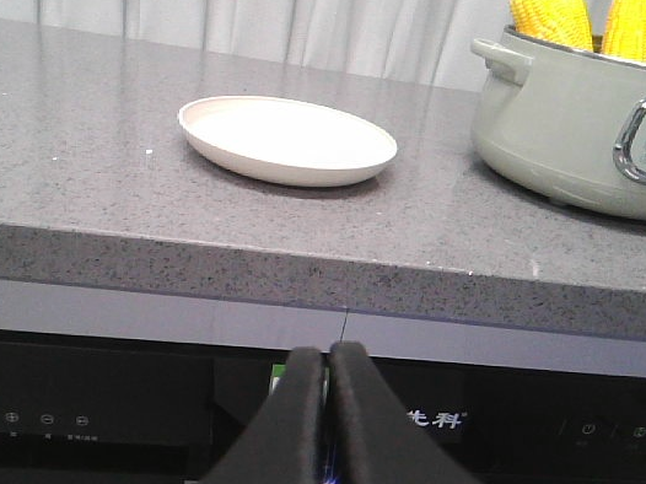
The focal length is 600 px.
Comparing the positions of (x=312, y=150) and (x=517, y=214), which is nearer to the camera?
(x=517, y=214)

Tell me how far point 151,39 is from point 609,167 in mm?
708

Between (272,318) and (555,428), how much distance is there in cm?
25.7

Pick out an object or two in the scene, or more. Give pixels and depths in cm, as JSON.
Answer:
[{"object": "grey countertop", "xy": [91, 197], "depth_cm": 42.1}, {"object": "pale green pot", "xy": [582, 135], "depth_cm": 50.0}, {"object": "dark appliance panel", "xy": [79, 418], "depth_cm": 45.3}, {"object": "cream plate", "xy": [287, 140], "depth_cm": 57.8}]

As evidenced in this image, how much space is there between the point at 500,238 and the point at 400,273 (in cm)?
10.7

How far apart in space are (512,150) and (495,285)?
176 millimetres

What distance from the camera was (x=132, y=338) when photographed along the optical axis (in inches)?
16.78

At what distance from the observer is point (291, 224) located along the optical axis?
0.433 meters

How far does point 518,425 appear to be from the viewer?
0.498 meters

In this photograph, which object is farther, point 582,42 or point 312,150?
point 582,42

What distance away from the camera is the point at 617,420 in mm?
505

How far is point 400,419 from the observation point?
0.291 ft

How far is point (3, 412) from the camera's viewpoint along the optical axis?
17.44 inches

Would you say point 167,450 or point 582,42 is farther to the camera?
point 582,42

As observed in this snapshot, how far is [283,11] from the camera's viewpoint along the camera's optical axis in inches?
36.67

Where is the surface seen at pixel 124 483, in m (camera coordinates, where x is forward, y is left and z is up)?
(0.480, 0.154, -0.187)

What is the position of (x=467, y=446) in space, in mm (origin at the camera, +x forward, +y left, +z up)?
(505, -118, -168)

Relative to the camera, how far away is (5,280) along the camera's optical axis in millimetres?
392
